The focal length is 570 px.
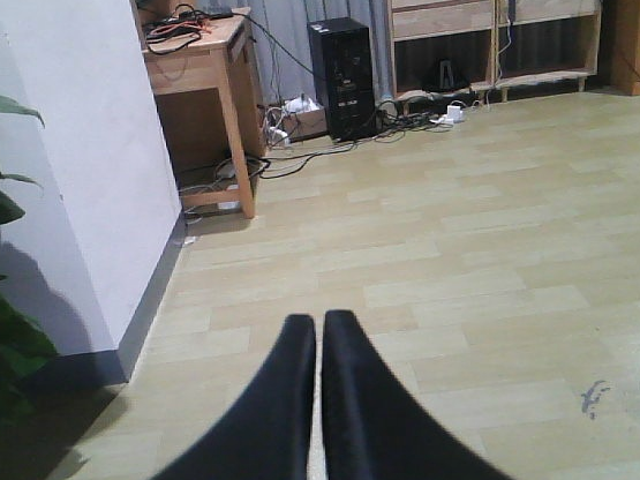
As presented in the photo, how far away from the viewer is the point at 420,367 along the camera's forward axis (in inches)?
57.41

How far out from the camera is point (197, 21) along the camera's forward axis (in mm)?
2376

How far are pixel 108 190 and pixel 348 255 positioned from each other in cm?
83.2

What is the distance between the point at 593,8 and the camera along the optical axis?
312.0 centimetres

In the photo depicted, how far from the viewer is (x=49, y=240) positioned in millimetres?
1351

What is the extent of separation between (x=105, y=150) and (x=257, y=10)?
218.3cm

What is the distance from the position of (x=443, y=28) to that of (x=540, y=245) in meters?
1.715

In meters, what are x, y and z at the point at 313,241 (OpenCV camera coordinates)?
(-0.026, 0.007, 2.133)

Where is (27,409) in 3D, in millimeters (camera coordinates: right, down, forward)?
(-589, 339, 1175)

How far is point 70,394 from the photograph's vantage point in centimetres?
129.5

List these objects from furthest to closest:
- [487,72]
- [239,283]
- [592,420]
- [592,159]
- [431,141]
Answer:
[487,72] → [431,141] → [592,159] → [239,283] → [592,420]

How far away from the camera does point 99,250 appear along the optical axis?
1.477m

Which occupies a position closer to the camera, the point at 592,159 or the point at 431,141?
the point at 592,159

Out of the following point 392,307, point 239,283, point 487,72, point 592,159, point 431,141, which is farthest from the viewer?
point 487,72

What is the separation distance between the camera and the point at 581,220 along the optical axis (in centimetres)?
201.7

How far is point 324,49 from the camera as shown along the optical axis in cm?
288.0

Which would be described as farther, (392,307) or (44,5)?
(392,307)

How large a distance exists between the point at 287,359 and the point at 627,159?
106.11 inches

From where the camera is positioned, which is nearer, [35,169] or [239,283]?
[35,169]

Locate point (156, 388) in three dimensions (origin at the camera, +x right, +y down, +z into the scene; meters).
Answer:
(-0.363, 0.328, 1.289)

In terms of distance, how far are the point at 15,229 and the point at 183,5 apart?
5.935ft

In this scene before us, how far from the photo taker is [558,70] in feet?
11.218

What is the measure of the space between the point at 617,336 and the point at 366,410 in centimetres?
158.3
